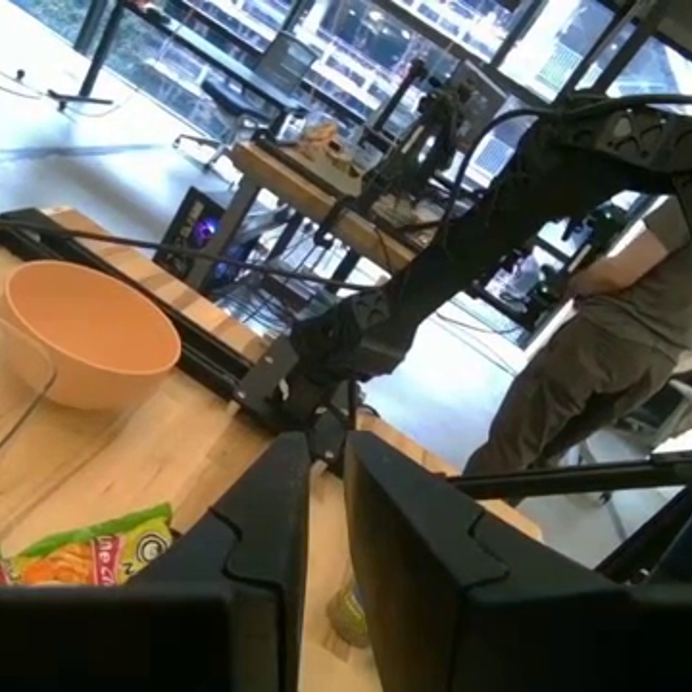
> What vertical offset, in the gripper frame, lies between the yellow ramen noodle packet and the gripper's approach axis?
Down by 179 mm
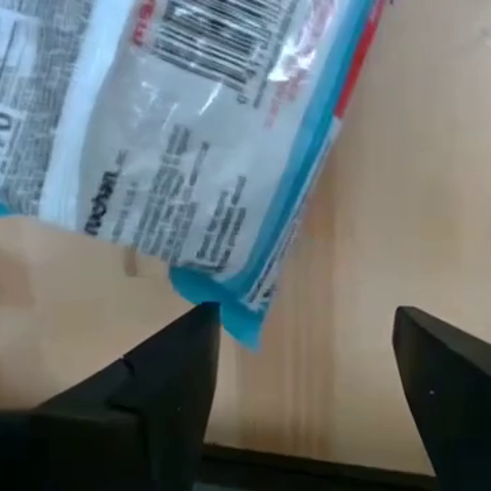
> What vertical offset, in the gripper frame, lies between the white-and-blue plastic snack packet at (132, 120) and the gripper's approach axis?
Up by 48 mm
